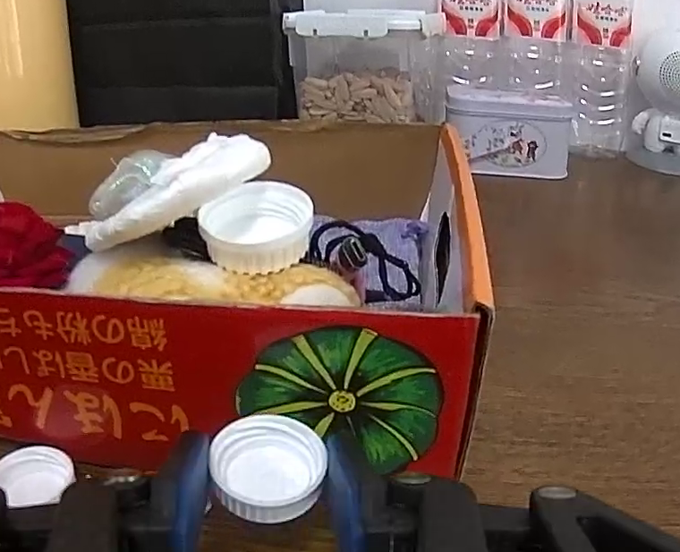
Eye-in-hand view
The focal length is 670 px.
Comparing pixel <531, 369> with pixel <217, 207>, the object at greater depth is pixel <531, 369>.
Comparing pixel <323, 530> with pixel <621, 81>, the object at greater depth is pixel <621, 81>.
Comparing pixel <97, 131> with pixel <84, 113>, the object at greater depth is pixel <84, 113>.
The depth at pixel <305, 459> is 12.8 cm.
In the real scene, pixel <84, 113> and pixel <323, 530> are separated by 51.9 cm, point to point.
In the real scene, pixel <531, 369> and pixel <97, 131> are separated by 29.2 cm, point to point.
